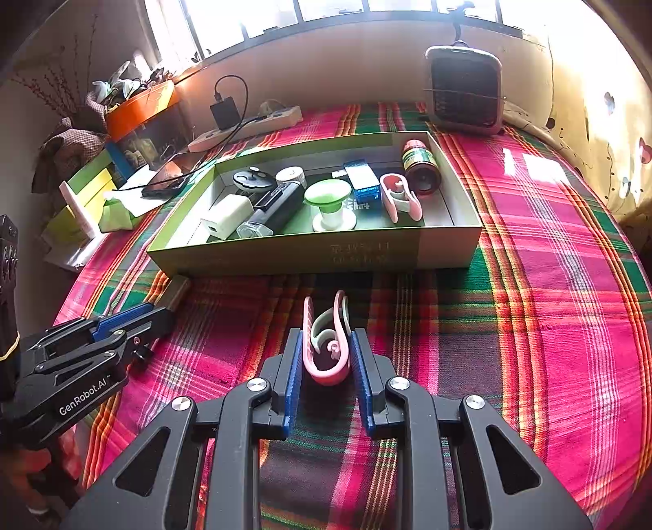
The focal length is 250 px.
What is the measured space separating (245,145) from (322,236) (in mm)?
356

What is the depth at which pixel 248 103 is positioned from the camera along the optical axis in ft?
1.61

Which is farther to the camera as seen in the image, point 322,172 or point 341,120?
point 341,120

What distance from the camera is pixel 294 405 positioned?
78 mm

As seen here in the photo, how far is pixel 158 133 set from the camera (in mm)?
477

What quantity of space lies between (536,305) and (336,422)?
0.14 metres

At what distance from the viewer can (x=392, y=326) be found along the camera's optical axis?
0.13m

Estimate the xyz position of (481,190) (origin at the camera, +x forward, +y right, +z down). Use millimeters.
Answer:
(192, 147, -78)

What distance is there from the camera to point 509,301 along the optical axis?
0.398 ft

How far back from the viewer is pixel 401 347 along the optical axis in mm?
123

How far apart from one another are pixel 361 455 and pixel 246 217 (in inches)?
8.08

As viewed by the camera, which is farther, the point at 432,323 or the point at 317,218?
the point at 317,218

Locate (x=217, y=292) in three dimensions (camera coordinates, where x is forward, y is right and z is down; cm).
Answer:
(17.5, -7.9, 1.4)

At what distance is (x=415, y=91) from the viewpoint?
1.300 ft

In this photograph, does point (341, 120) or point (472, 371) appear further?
point (341, 120)

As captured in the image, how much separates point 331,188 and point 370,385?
135 millimetres

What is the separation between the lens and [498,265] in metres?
0.14
